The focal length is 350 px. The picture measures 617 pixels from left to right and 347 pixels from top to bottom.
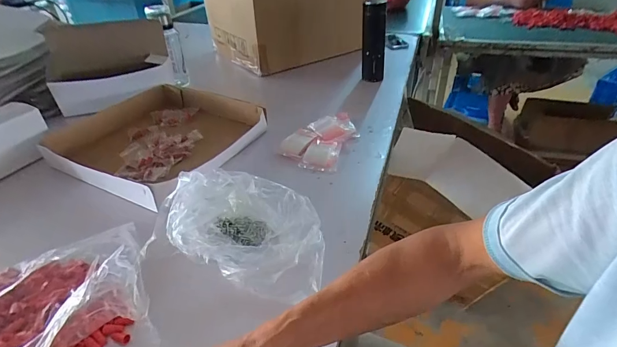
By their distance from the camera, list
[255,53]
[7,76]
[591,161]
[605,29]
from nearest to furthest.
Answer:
[591,161] → [7,76] → [255,53] → [605,29]

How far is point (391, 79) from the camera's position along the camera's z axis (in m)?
1.22

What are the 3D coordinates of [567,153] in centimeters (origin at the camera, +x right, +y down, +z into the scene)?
(150.1, -11.5, 205.0)

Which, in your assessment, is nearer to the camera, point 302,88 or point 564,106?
point 302,88

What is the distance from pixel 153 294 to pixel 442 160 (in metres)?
0.77

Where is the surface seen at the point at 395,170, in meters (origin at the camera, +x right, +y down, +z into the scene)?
(0.234, -0.009, 0.953)

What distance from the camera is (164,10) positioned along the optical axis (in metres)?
1.03

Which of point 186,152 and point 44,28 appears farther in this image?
point 44,28

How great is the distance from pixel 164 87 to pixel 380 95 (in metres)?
0.66

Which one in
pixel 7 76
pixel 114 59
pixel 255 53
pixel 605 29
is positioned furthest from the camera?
pixel 605 29

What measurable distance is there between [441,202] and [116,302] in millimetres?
895

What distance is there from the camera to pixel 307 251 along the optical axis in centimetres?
50.1

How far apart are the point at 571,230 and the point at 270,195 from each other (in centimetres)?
40.6

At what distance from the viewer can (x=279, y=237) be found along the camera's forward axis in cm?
52.3

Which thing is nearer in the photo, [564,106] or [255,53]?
[255,53]

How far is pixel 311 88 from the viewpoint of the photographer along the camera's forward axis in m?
1.26

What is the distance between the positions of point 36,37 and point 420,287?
119.8 centimetres

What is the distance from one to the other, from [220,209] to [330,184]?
0.22m

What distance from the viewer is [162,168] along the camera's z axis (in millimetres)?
730

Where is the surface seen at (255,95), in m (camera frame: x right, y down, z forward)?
(-0.189, -0.276, 1.255)

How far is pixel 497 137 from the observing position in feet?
4.41

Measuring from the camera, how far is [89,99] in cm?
97.0

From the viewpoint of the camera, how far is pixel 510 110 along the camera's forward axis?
7.787ft
